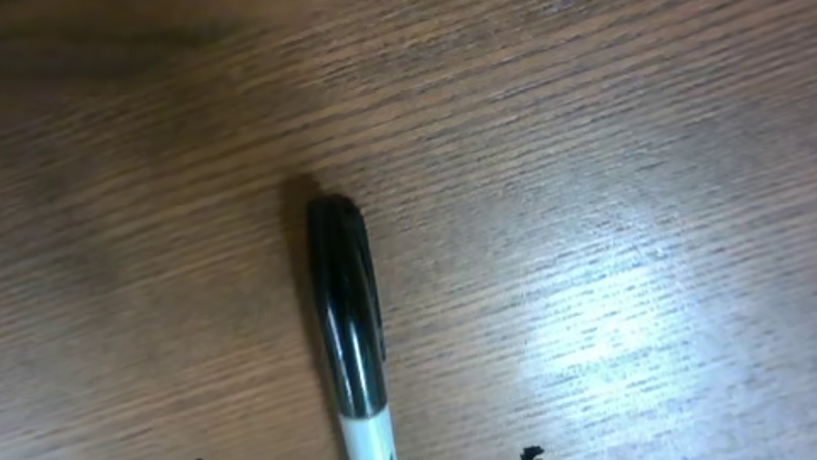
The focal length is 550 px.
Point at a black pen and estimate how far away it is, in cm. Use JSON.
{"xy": [342, 269], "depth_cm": 11.7}
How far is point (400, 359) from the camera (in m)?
0.14
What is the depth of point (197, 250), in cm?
12.1
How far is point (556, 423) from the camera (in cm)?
14.9
